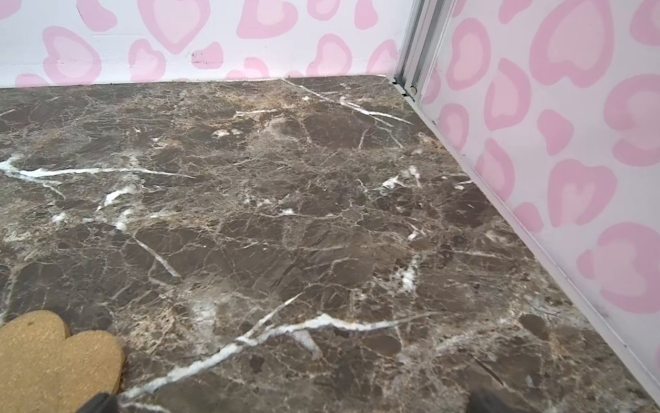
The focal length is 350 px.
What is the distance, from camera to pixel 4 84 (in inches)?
13.67

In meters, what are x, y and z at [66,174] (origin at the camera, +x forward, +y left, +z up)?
(0.252, 0.204, 0.023)

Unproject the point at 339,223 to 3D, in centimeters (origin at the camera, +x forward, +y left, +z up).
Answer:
(26.5, -0.5, -1.2)

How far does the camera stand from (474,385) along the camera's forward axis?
200 millimetres

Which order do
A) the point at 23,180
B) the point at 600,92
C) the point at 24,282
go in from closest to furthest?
the point at 24,282, the point at 23,180, the point at 600,92

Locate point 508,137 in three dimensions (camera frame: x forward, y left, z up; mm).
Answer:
(385, -179, 66)

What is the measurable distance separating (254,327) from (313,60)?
349 mm

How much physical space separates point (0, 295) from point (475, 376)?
0.269 metres

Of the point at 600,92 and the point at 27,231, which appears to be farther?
the point at 600,92

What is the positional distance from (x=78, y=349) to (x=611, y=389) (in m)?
0.286

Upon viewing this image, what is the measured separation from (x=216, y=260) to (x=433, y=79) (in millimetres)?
378

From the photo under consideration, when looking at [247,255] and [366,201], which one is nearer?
[247,255]

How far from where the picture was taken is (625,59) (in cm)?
28.6

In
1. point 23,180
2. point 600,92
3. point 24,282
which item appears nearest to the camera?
point 24,282

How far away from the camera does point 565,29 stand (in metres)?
0.324

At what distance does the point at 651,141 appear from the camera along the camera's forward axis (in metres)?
0.277

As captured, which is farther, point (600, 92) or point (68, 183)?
point (600, 92)

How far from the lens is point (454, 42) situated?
0.442 m

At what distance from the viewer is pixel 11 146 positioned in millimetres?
264

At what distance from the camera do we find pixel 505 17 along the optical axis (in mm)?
376

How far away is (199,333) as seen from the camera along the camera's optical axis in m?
0.188

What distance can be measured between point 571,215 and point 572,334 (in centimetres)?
13.3

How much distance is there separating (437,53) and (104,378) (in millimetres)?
465
